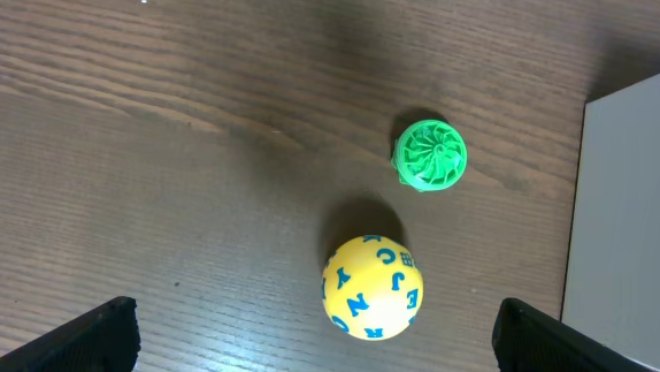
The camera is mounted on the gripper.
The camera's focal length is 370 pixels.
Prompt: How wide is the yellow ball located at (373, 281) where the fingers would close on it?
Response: ~6.1 centimeters

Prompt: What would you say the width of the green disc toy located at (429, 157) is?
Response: ~5.2 centimeters

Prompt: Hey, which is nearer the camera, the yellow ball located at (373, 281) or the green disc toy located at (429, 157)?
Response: The yellow ball

